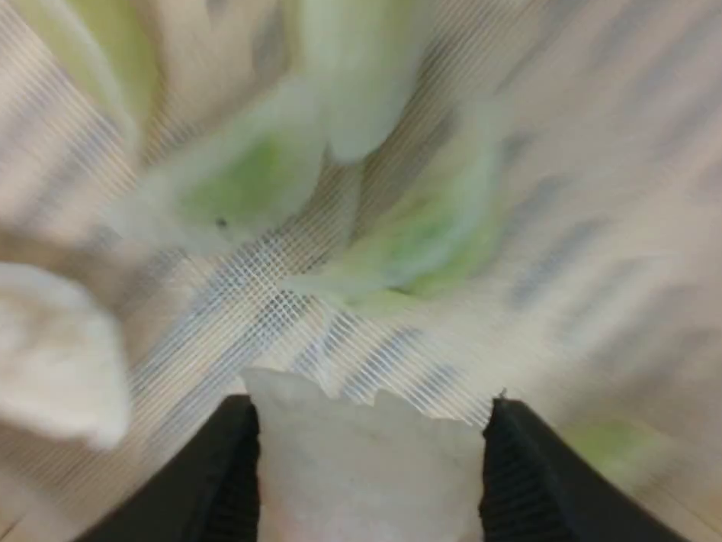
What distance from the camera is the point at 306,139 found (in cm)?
15.2

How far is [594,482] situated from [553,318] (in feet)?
0.32

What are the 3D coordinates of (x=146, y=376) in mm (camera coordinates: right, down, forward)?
(-52, 26, 166)

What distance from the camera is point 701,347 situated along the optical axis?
182 millimetres

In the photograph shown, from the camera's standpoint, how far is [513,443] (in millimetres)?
98

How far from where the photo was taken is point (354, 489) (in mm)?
114

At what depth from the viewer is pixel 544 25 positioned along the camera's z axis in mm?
167

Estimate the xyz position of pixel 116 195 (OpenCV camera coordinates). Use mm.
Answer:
(-58, -18, 163)

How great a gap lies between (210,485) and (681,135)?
14.5 centimetres

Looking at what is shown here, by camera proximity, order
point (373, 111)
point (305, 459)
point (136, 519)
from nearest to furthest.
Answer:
point (136, 519), point (305, 459), point (373, 111)

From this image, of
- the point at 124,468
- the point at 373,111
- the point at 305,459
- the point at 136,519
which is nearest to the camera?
the point at 136,519

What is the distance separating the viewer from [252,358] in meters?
0.17

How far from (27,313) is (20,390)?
0.02 metres

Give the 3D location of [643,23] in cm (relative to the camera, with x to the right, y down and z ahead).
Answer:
(6.8, -5.9, 16.6)

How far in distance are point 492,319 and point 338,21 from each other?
8.3 cm

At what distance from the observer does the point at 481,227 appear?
6.38 inches

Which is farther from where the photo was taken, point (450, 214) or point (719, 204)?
point (719, 204)

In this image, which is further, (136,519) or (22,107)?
(22,107)

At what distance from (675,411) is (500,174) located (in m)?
0.08

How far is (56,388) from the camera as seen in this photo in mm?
155

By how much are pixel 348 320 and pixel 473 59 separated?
70mm

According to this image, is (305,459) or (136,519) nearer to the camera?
(136,519)

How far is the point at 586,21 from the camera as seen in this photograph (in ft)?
0.54
